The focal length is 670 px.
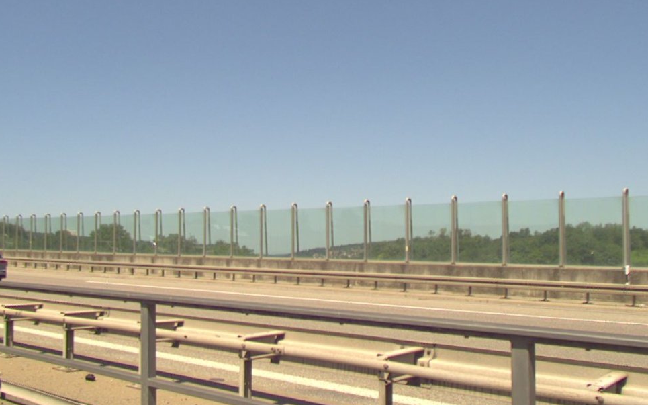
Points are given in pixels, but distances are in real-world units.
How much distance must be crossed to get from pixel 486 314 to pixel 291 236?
44.7ft

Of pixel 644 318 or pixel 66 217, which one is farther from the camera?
pixel 66 217

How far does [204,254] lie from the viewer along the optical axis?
33.9m

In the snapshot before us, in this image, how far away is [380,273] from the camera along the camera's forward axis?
27318mm

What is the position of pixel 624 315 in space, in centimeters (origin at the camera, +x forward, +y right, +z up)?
(1915, 834, -308)

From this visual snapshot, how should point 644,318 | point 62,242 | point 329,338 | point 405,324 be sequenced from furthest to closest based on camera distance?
point 62,242 → point 644,318 → point 405,324 → point 329,338

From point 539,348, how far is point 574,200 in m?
13.4

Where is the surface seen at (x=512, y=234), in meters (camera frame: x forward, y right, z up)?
(24.32, 6.69, -1.13)

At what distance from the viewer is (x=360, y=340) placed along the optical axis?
37.1 feet

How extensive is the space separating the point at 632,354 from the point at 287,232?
21.2 meters

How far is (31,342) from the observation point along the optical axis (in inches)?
386

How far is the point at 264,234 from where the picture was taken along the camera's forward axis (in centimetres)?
3168

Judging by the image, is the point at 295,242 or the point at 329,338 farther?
the point at 295,242

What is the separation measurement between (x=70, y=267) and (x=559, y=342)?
3363 centimetres

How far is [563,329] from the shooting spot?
14344 mm

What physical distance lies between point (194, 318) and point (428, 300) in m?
11.4

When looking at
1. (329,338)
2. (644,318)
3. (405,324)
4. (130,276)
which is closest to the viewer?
(329,338)

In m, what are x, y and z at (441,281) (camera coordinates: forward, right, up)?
(24.30, 4.17, -2.77)

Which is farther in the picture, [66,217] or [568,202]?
[66,217]

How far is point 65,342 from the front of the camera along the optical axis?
9775 millimetres

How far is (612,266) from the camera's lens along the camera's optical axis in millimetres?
22138

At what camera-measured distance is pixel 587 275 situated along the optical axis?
2242 cm

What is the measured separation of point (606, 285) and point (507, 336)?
9867 millimetres
